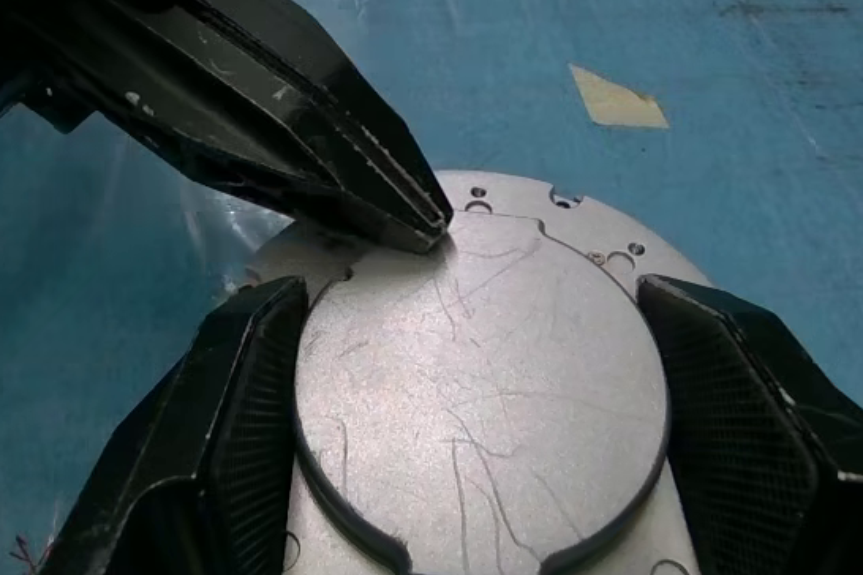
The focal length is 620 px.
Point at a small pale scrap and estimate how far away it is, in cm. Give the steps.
Position in the image: (614, 106)
Edges: (578, 91), (666, 127)
Apparent span = √((666 - 578)² + (127 - 91)²) = 95 px
True span ≈ 2.9 cm
Depth = focal length × true span / apparent span = 620 × 2.9 / 95 = 18.9 cm
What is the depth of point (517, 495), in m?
0.07
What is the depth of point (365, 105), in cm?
9.4
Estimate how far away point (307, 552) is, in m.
0.08
